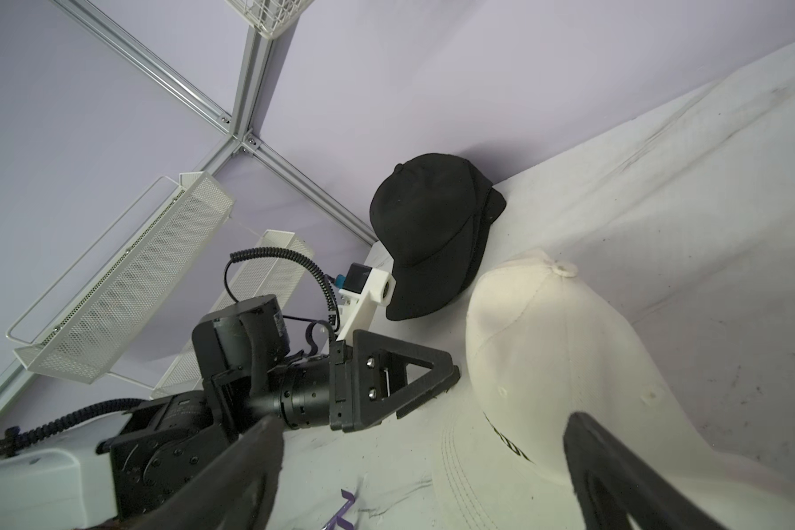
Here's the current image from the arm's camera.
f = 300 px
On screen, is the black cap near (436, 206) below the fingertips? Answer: No.
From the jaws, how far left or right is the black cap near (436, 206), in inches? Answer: Right: 0.7in.
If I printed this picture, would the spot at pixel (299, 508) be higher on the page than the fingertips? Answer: No.
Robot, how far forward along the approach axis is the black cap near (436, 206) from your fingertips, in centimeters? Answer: 31.2cm.
